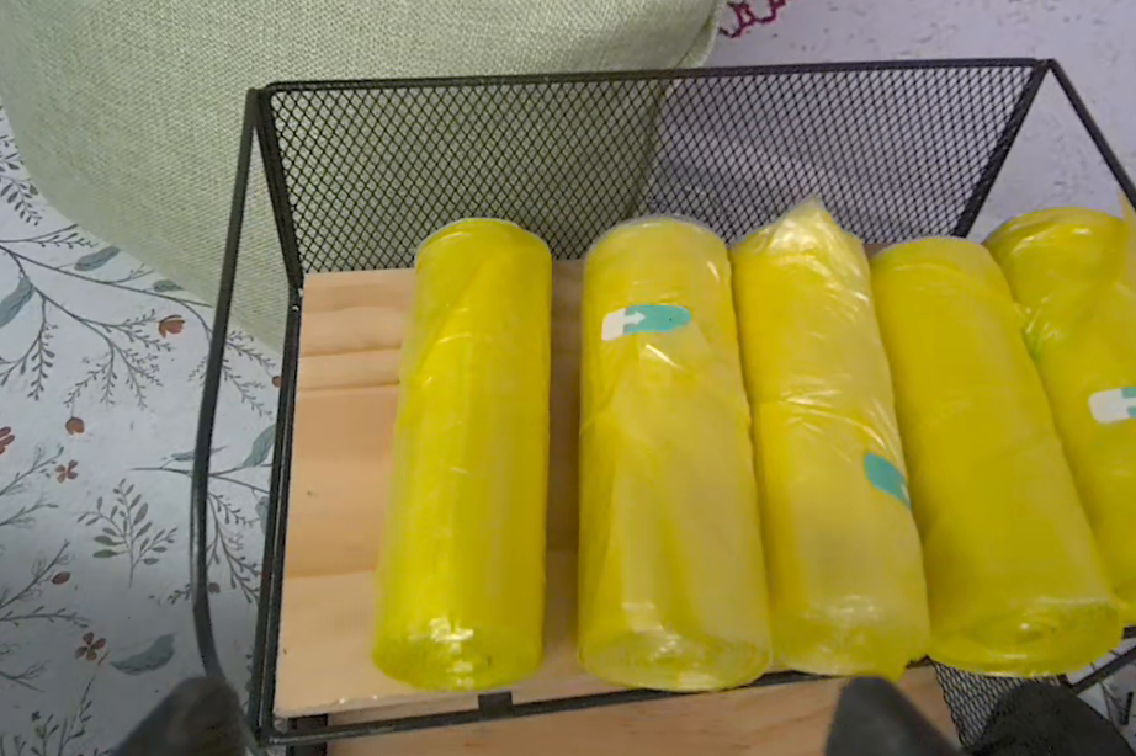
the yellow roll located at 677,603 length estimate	13.9 centimeters
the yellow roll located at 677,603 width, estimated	5.0 centimeters
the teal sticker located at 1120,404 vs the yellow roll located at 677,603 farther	The teal sticker
